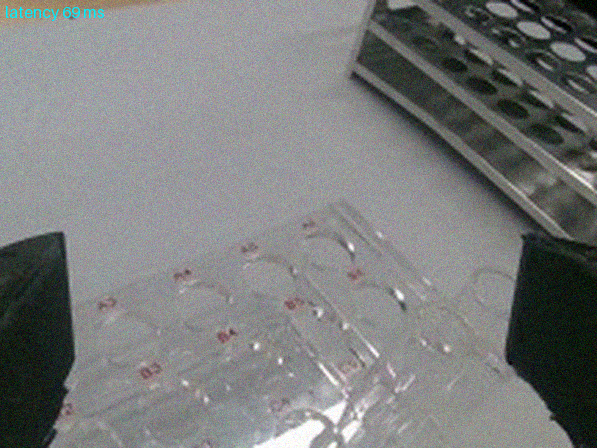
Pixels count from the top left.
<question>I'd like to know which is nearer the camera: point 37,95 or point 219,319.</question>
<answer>point 219,319</answer>
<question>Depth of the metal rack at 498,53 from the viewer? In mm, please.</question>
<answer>331</answer>
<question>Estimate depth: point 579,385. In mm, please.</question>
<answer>85</answer>
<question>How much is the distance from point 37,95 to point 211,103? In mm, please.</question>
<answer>100</answer>
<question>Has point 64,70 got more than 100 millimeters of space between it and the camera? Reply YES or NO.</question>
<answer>YES.</answer>
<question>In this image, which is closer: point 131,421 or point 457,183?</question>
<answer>point 131,421</answer>
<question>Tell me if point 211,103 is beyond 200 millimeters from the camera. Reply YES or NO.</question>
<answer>YES.</answer>
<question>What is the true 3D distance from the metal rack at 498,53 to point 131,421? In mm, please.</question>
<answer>275</answer>
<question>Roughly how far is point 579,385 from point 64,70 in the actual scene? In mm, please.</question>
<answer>337</answer>
